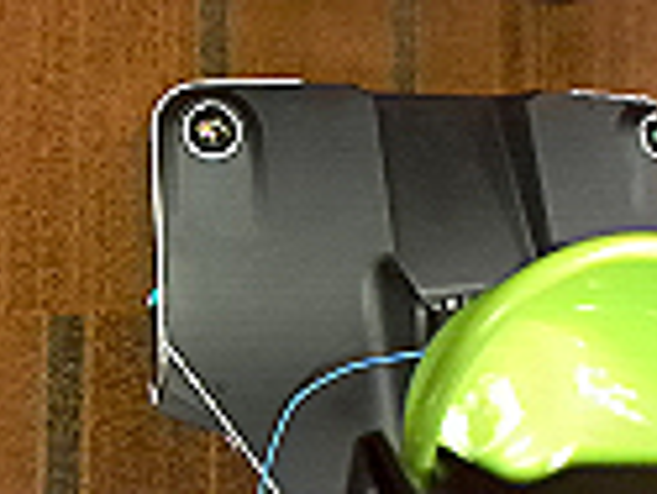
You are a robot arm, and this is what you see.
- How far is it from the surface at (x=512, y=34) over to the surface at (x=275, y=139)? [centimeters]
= 66.9
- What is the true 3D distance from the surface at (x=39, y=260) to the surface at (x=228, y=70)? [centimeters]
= 39.5
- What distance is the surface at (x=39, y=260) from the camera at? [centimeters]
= 65.4
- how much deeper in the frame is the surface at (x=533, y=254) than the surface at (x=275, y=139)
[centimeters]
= 9.7
